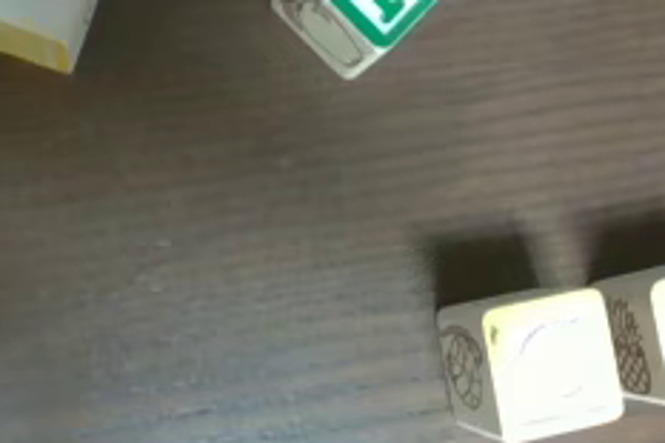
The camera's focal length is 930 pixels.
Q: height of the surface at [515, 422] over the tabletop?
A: about 3.0 centimeters
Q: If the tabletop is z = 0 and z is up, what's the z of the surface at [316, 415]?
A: about 0.0 centimeters
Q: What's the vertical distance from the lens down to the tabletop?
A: about 22.5 centimeters
